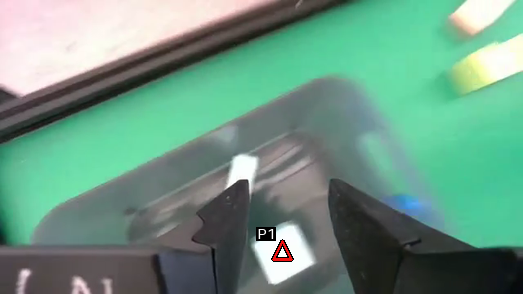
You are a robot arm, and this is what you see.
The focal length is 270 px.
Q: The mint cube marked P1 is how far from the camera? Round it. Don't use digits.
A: Eighteen centimetres.
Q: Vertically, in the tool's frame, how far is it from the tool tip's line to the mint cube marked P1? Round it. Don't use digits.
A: Down by seven centimetres.
